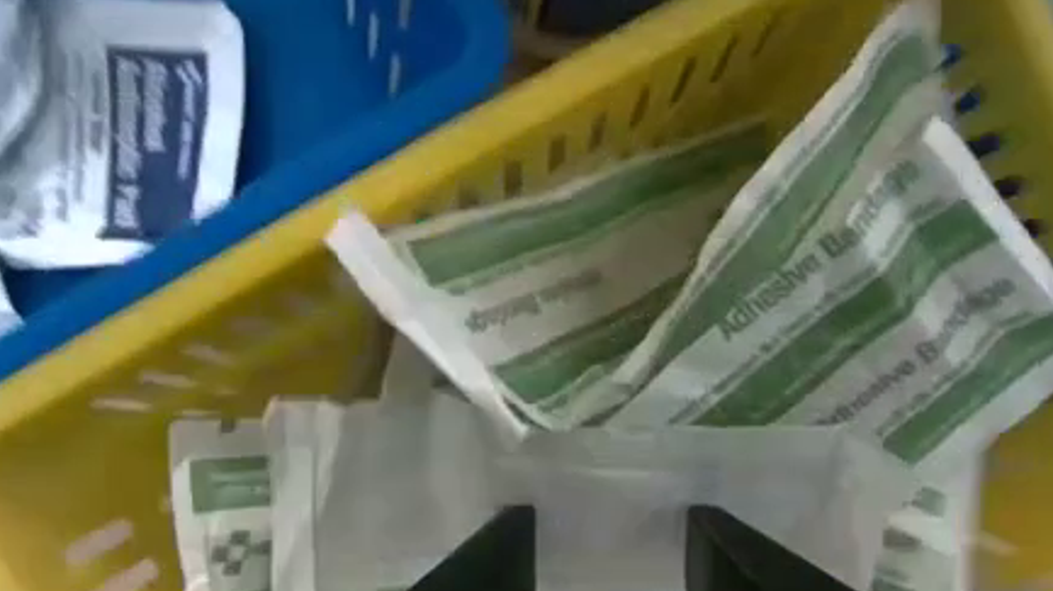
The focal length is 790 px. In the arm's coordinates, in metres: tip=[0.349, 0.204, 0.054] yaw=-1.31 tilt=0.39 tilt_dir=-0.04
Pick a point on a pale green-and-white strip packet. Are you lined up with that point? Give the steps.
Pale green-and-white strip packet: pixel (604, 492)
Where the gripper would land: (611, 547)
Error right in the picture ≈ -0.002 m
Error up in the picture ≈ 0.009 m
Picture right, in the arm's axes = (cos(yaw), sin(yaw)) = (cos(-1.31), sin(-1.31)) = (0.258, -0.966)
Picture up, in the arm's axes = (-sin(yaw), cos(yaw)) = (0.966, 0.258)
Move = error right × picture right + error up × picture up = -0.002 × (0.258, -0.966) + 0.009 × (0.966, 0.258) = (0.008, 0.004) m
Goal = tip + move = (0.349, 0.204) + (0.008, 0.004) = (0.357, 0.208) m
Length of the move = √(0.008² + 0.004²) = 0.009 m
Lined up (within 0.02 m)? 0.009 < 0.02, so yes
